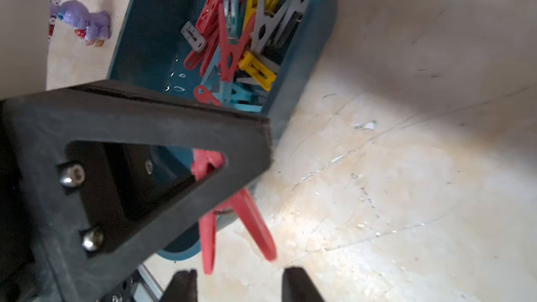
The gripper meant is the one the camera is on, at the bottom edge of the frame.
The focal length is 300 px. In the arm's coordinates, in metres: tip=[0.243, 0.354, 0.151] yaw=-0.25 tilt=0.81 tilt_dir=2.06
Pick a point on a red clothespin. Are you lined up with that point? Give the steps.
Red clothespin: at (256, 225)
Going straight down, the gripper lands at: (358, 221)
Offset right in the picture ~ -0.009 m
Offset up in the picture ~ 0.016 m
Picture right, in the arm's axes = (cos(yaw), sin(yaw)) = (cos(-0.25), sin(-0.25)) = (0.969, -0.247)
Picture up, in the arm's axes = (-sin(yaw), cos(yaw)) = (0.247, 0.969)
Move = offset right * picture right + offset up * picture up = -0.009 * (0.969, -0.247) + 0.016 * (0.247, 0.969) = (-0.005, 0.018) m
Goal = tip + move = (0.243, 0.354) + (-0.005, 0.018) = (0.238, 0.372) m
Length of the move = sqrt((-0.005)**2 + 0.018**2) = 0.019 m
Lined up (within 0.02 m)? 0.019 < 0.02, so yes
